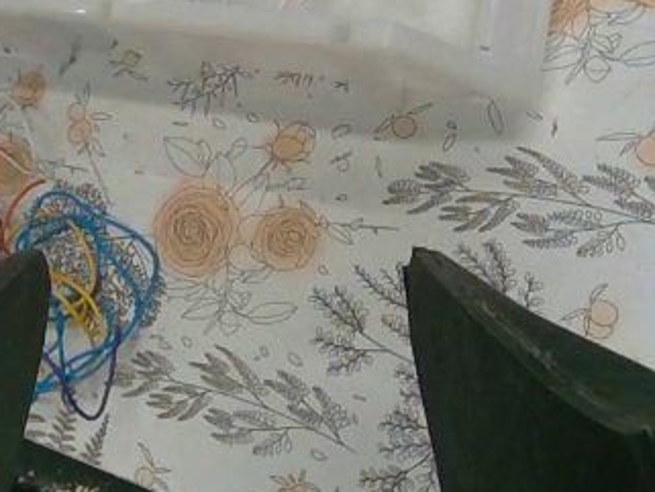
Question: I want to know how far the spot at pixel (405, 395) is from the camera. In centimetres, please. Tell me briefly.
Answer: The depth is 31.1 cm.

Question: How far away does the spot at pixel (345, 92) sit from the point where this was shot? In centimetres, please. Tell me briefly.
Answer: The spot at pixel (345, 92) sits about 32.9 cm away.

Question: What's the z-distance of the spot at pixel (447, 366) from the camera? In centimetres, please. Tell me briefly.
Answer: The camera is 12.9 cm from the spot at pixel (447, 366).

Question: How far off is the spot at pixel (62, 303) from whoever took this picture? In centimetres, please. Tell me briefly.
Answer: I'd estimate 35.1 cm.

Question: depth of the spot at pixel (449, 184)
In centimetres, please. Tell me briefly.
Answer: About 31.4 cm from the camera.

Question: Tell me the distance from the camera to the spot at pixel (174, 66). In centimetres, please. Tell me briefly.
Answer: It's roughly 35.2 cm from the lens.

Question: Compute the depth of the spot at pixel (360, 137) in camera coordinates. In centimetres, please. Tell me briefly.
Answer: It's about 32.5 cm away.

